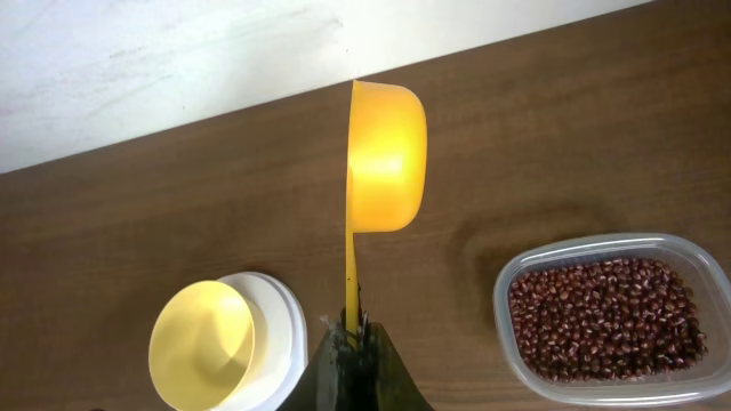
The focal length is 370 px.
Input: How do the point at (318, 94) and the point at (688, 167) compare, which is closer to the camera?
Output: The point at (688, 167)
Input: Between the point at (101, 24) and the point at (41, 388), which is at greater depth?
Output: The point at (41, 388)
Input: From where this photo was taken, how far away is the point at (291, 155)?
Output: 50.7 cm
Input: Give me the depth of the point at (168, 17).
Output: 41.0 cm
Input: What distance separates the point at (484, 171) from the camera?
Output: 42.2 cm
